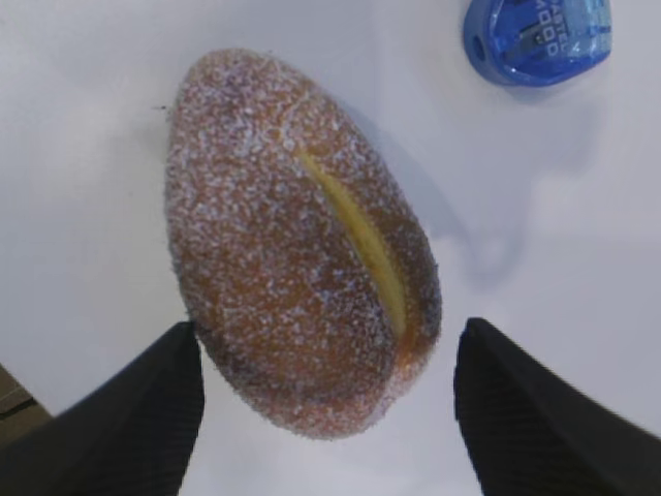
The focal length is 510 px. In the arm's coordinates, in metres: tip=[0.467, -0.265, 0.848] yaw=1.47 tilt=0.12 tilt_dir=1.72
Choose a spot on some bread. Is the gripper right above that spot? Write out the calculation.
Bread: pixel (300, 242)
Spot straight below the gripper: (327, 334)
Offset right in the picture ≈ -0.006 m
Offset up in the picture ≈ 0.024 m
Picture right, in the arm's axes = (cos(yaw), sin(yaw)) = (cos(1.47), sin(1.47)) = (0.101, 0.995)
Picture up, in the arm's axes = (-sin(yaw), cos(yaw)) = (-0.995, 0.101)
Move = offset right × picture right + offset up × picture up = -0.006 × (0.101, 0.995) + 0.024 × (-0.995, 0.101) = (-0.024, -0.004) m
Goal = tip + move = (0.467, -0.265) + (-0.024, -0.004) = (0.443, -0.269) m
Distance to move = √((-0.024)² + (-0.004)²) = 0.024 m
Lined up (within 0.02 m)? 0.024 ≥ 0.02, so no
